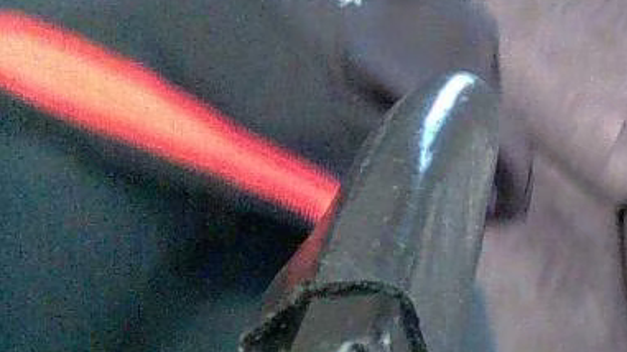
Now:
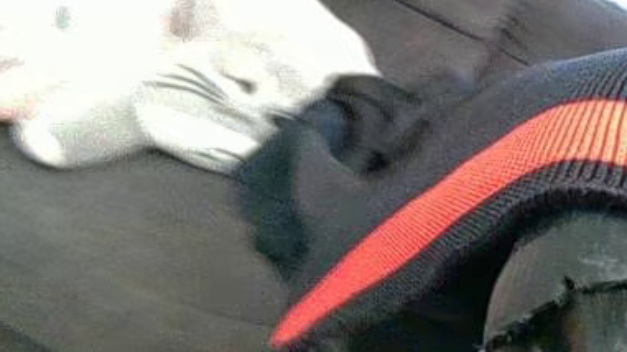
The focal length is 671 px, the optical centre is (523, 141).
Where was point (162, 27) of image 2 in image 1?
out of view
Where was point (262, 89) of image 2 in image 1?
out of view
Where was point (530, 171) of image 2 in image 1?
moved
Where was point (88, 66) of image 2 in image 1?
out of view
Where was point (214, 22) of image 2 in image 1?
out of view
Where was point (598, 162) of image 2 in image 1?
moved
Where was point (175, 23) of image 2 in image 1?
out of view
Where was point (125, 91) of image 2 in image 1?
out of view
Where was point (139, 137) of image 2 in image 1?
out of view
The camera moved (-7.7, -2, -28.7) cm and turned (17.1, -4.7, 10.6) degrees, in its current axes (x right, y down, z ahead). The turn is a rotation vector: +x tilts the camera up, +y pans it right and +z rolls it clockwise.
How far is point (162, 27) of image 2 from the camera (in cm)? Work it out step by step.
Match in image 1: out of view, so can't triangulate
Depth ≈ 94.7 cm
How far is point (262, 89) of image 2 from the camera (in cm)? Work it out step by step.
Match in image 1: out of view, so can't triangulate
Depth ≈ 88.5 cm
